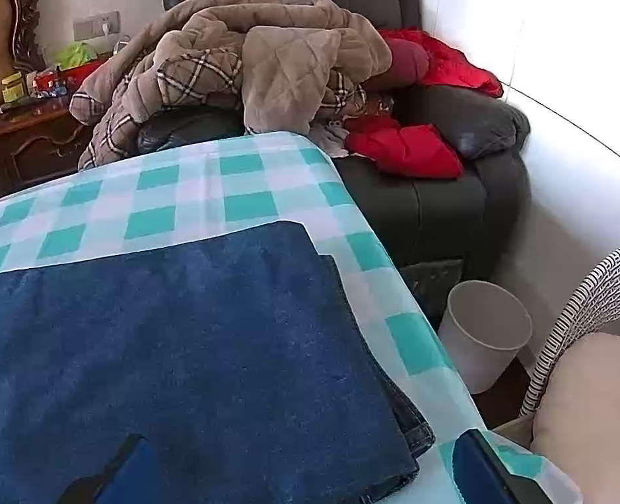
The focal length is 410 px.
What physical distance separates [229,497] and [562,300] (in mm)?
952

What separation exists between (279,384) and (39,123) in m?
1.151

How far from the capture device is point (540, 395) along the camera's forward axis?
47.0cm

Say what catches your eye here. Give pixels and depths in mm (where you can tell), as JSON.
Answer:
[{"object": "white bin", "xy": [486, 334]}, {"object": "dark leather armchair", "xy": [436, 189], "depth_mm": 854}]

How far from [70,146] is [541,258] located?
1328 millimetres

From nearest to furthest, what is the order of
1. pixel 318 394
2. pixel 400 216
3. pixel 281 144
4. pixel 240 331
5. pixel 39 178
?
pixel 318 394
pixel 240 331
pixel 281 144
pixel 400 216
pixel 39 178

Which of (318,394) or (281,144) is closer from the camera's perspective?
(318,394)

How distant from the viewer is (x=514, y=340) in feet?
3.002

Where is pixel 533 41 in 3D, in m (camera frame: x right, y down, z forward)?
(0.544, -0.557, 0.817)

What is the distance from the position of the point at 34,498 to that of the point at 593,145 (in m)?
1.041

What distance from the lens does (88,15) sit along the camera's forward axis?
3.860ft

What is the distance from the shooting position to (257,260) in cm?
30.5

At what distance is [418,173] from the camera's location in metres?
0.848

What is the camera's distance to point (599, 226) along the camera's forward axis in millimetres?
743

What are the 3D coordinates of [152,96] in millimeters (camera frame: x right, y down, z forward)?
(-283, -297, 680)

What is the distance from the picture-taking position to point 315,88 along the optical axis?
0.792 m

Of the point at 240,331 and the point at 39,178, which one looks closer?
the point at 240,331

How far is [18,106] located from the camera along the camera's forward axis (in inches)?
42.20
